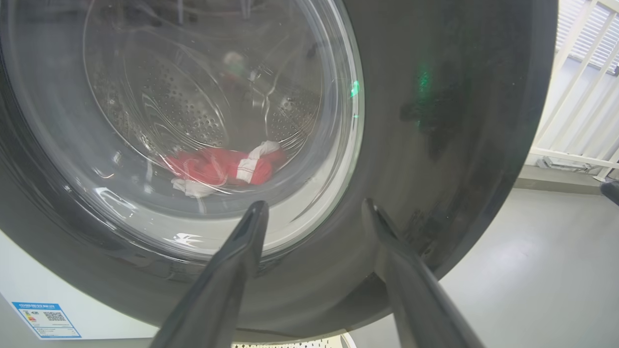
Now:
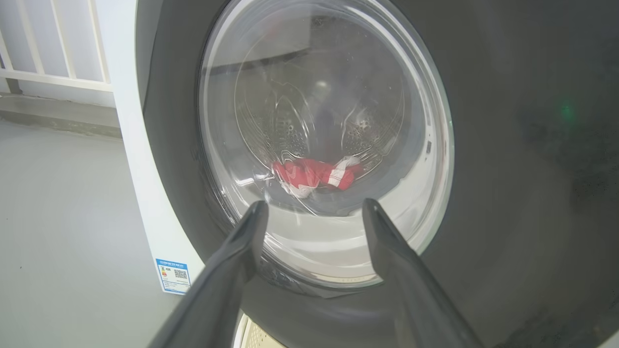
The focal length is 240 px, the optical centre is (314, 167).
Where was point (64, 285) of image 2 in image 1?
out of view
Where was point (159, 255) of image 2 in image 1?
[15, 298]
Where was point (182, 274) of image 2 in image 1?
[57, 316]
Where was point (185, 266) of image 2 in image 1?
[56, 306]
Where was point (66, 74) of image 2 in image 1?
out of view
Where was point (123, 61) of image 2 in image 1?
out of view
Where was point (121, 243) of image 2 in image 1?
out of view
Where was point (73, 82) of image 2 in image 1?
out of view
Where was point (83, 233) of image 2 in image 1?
out of view
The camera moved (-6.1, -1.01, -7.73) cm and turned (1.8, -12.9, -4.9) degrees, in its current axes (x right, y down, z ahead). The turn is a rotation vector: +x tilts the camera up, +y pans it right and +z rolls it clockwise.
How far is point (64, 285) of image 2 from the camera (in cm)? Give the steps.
Match in image 1: out of view, so can't triangulate
Estimated depth: about 53.6 cm
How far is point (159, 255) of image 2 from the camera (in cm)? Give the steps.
Match in image 1: (15, 298)
Lens distortion: too large to triangulate
Estimated depth: about 49.1 cm
